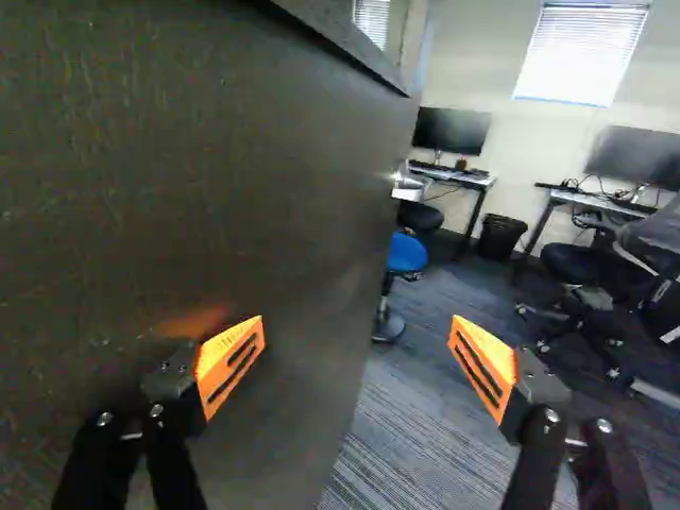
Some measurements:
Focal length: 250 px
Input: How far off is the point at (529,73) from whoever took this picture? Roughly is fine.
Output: Close to 2.0m.
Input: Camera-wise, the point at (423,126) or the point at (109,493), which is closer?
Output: Pretty sure it's the point at (109,493).
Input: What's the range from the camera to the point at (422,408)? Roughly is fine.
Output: About 1.1m.
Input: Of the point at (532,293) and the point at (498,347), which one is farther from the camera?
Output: Looks like the point at (532,293).
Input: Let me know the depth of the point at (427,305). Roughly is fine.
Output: 1.8m from the camera.
